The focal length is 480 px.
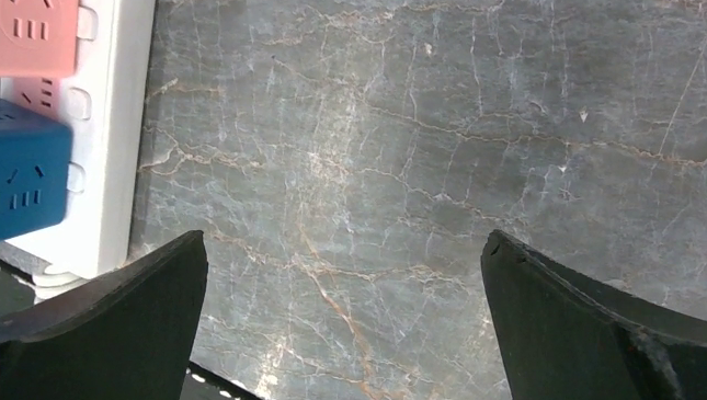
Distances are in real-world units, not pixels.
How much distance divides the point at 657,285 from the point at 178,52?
262mm

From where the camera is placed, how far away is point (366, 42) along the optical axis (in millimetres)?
222

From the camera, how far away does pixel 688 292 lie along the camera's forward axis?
20.5cm

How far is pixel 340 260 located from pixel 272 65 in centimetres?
10.8

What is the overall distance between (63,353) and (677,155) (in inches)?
8.63

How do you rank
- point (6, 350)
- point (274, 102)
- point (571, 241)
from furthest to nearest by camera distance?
point (274, 102), point (571, 241), point (6, 350)

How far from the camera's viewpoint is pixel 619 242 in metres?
0.21

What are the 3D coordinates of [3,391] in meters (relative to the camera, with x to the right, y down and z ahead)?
(-0.045, 0.025, 0.061)

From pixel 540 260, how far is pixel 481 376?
15.0cm

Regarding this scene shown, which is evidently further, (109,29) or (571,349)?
(109,29)

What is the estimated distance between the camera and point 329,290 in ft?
0.85

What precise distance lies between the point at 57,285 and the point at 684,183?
33.9 centimetres

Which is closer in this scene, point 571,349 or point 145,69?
point 571,349

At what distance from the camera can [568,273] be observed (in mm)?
108

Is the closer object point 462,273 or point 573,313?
point 573,313

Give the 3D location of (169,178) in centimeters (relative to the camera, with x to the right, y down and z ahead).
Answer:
(-10.8, -1.3, 27.7)

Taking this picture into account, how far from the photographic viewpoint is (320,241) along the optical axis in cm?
25.5

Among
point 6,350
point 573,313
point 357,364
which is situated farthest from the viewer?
point 357,364

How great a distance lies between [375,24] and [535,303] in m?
0.16

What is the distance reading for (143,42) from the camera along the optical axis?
0.25 meters

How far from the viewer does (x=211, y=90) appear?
10.02 inches

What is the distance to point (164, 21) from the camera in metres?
0.25

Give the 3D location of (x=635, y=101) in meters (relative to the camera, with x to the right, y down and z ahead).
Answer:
(0.116, -0.041, 0.194)
